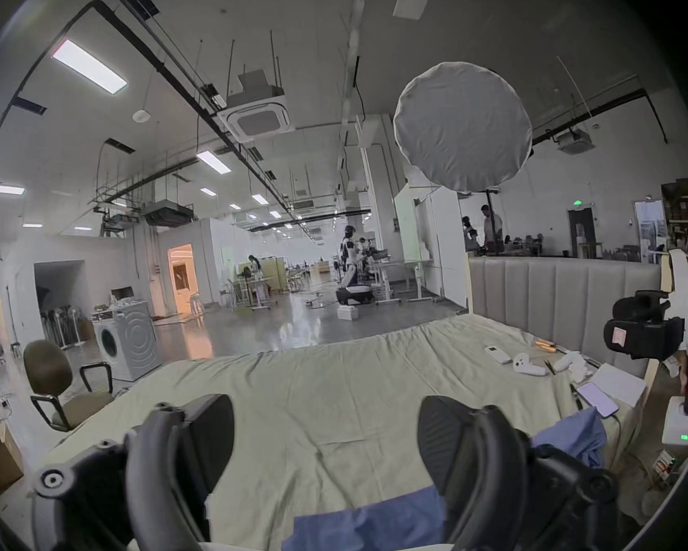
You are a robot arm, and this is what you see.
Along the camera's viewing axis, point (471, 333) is one hundred four centimetres out.
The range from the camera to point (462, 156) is one hundred nineteen centimetres.
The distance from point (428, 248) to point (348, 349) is three hundred forty-nine centimetres.
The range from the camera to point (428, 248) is four hundred twelve centimetres.
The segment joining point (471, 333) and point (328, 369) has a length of seventy-two centimetres.
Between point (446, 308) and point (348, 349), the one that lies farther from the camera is point (446, 308).
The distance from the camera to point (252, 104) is two hundred forty-nine centimetres.
